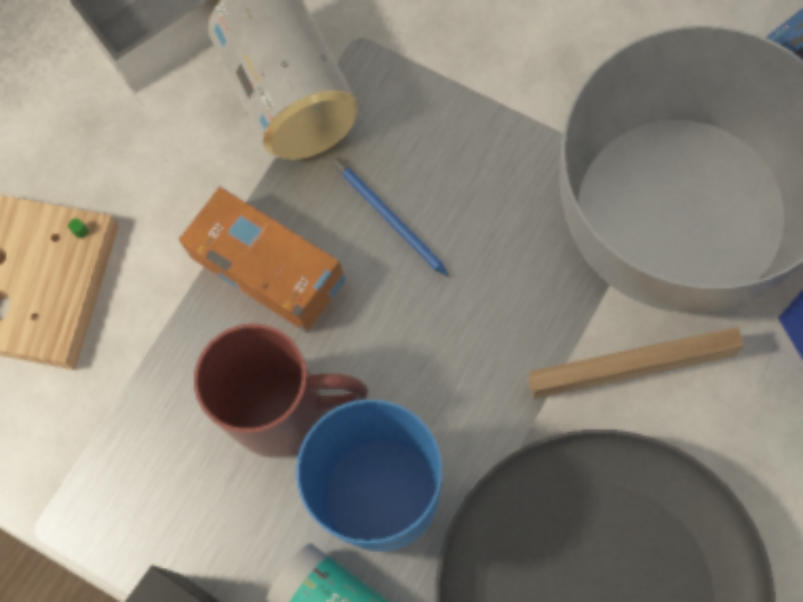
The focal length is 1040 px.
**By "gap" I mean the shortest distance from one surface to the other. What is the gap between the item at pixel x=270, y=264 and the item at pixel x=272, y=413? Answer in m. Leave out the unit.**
0.03

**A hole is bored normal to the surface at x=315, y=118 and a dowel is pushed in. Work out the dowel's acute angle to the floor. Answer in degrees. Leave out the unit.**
0

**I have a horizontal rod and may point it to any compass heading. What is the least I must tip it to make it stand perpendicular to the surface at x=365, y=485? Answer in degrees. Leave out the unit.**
90

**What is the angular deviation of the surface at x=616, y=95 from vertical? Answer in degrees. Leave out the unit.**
11

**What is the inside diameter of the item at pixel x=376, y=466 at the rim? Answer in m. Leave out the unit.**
0.08

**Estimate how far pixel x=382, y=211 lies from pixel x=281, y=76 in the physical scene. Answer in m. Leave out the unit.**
0.12

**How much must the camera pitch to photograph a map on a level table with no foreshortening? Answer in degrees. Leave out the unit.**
20

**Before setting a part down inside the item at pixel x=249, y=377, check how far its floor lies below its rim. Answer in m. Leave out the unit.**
0.09

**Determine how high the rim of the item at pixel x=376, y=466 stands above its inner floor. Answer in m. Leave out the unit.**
0.09

